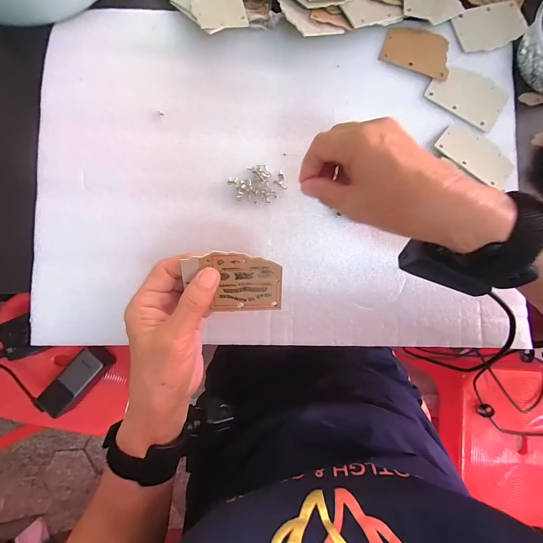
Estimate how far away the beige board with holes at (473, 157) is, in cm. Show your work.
Edges: (441, 133), (510, 178)
Real size ≈ 9.0 cm
Apparent size = sqrt((510 - 441)^2 + (178 - 133)^2) = 82 px
Focal length ≈ 270 px
Distance = focal length * real size / apparent size = 270 * 9.0 / 82 = 29.6 cm
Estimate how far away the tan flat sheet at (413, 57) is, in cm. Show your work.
Edges: (382, 47), (448, 70)
Real size ≈ 8.0 cm
Apparent size = sqrt((448 - 382)^2 + (70 - 47)^2) = 70 px
Distance = focal length * real size / apparent size = 270 * 8.0 / 70 = 30.9 cm
